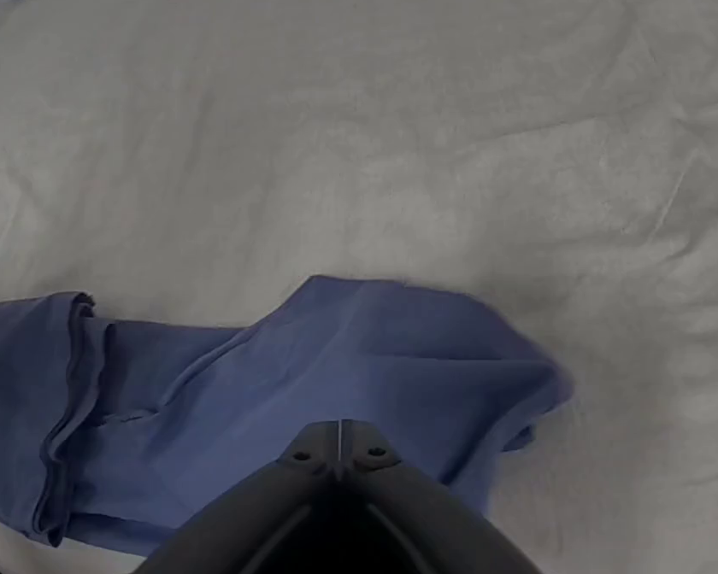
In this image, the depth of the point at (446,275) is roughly 285 millimetres.
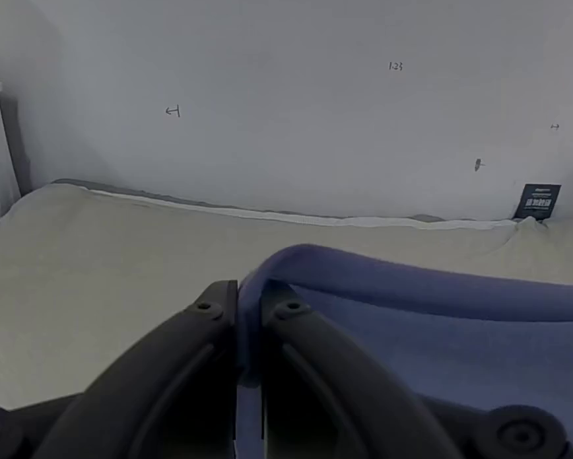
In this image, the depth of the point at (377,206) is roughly 1227 millimetres.
